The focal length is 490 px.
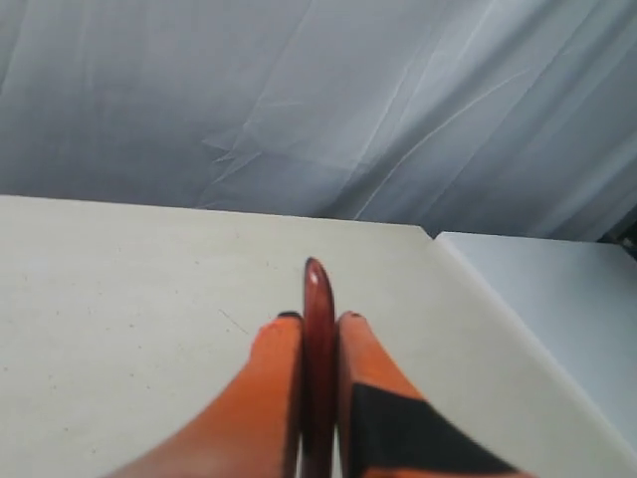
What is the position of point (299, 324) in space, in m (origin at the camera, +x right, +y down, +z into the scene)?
(-0.004, 0.024, 0.107)

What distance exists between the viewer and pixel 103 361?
11.70 inches

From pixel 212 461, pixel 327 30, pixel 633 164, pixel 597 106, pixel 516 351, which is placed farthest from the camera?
pixel 633 164

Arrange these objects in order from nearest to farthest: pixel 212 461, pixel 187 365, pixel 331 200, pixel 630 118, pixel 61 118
pixel 212 461, pixel 187 365, pixel 61 118, pixel 331 200, pixel 630 118

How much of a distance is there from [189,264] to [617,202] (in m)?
1.52

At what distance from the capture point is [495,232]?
3.942ft

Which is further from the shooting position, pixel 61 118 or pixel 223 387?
pixel 61 118

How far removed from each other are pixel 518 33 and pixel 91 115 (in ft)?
1.94

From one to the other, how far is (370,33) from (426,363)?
380mm

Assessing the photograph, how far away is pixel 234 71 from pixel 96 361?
335mm

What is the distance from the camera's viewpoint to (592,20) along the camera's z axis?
786 mm

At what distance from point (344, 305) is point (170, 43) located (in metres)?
0.30

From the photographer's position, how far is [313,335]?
0.345 feet

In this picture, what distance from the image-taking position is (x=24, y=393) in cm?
25.7

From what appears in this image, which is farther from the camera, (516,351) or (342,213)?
(342,213)

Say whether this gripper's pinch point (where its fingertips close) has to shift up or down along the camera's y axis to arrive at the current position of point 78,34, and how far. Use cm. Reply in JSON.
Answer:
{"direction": "up", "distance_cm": 18.5}

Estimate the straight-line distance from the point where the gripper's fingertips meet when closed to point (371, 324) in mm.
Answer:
393

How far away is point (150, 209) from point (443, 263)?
0.46m

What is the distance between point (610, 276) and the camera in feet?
3.92

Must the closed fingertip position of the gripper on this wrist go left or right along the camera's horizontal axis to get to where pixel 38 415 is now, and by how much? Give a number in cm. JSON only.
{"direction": "left", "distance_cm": 14.4}

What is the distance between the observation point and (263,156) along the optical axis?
634 mm

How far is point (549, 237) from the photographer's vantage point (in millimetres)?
1453

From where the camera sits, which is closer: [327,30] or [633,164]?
[327,30]

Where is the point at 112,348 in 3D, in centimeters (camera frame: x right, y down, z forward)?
(-12.7, 8.2, 30.8)

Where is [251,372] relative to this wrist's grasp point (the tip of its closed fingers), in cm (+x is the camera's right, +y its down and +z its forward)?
(-1.3, -0.4, -3.3)

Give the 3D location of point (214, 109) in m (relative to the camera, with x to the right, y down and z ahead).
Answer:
(-0.113, -0.119, 0.543)

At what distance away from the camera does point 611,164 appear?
1274mm
